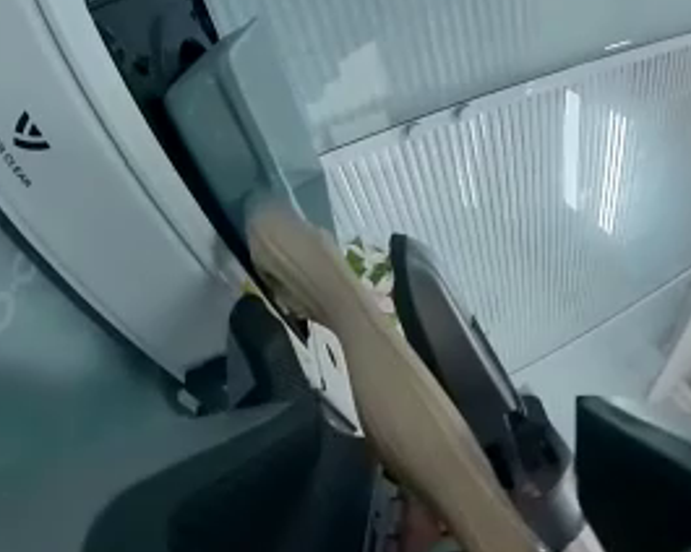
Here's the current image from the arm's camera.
Please tell me the depth of the spot at pixel x=645, y=165 as seen from the camera. Give it in centimetres. Say it as you would aloud. Eighty-three centimetres.
The spot at pixel x=655, y=298 closer than the spot at pixel x=243, y=285? No.
How much greater is the camera distance to the spot at pixel x=509, y=355 than to the spot at pixel x=590, y=66 (centimetres)? Say it as you would aloud. Sixty-nine centimetres.
What distance separates the spot at pixel x=113, y=423 from the camera (centimetres)? Say it as you would aloud. Nineteen centimetres.
Estimate depth: the spot at pixel x=428, y=63. Give it in centimetres. Say it as you would aloud. Fifty-eight centimetres.
For the log: distance between the spot at pixel x=590, y=66 and the spot at pixel x=243, y=285 (centimetres)? Say it as you would aloud. Seventy-eight centimetres.
